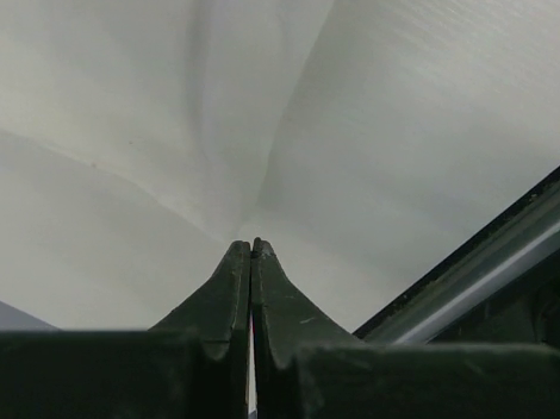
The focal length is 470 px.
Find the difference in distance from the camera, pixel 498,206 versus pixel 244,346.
11.0 centimetres
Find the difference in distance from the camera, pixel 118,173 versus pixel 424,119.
5.0 centimetres
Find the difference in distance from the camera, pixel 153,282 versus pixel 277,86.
10.1 centimetres
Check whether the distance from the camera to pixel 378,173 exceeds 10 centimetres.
Yes
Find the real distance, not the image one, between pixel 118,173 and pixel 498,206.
16.6 centimetres
